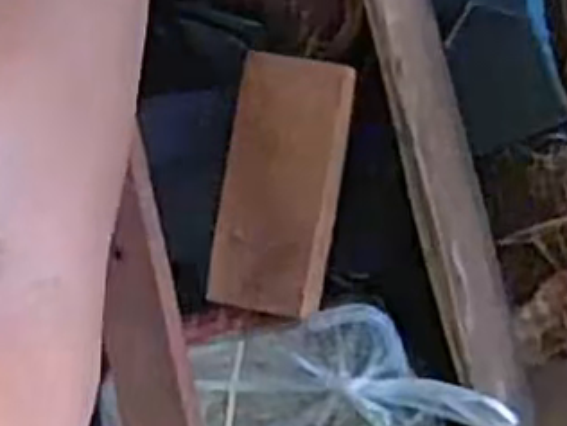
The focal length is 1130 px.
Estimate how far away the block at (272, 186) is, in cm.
58.6
